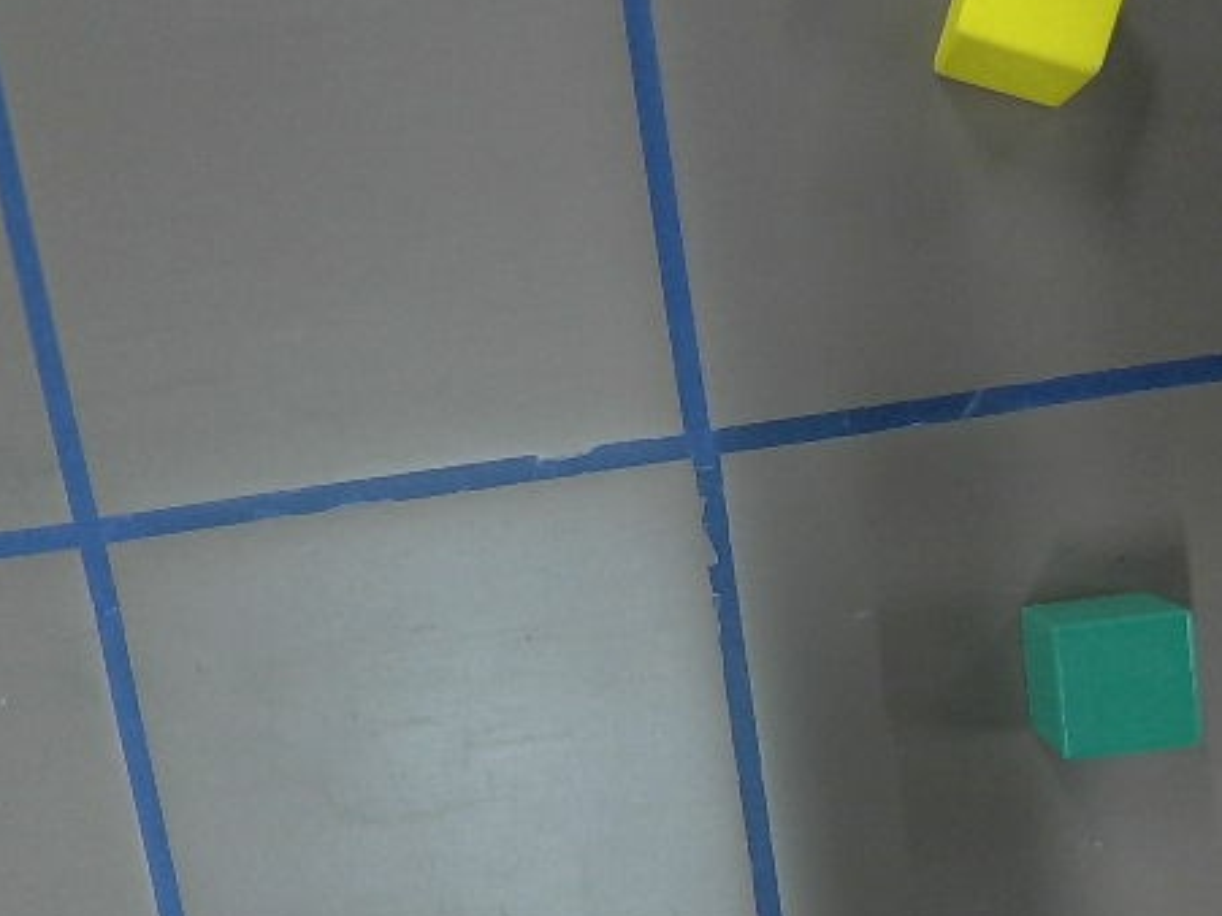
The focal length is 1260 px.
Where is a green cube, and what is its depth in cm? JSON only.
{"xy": [1109, 657], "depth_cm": 43.8}
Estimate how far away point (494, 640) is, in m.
0.49
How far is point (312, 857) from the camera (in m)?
0.50
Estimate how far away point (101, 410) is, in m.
0.48
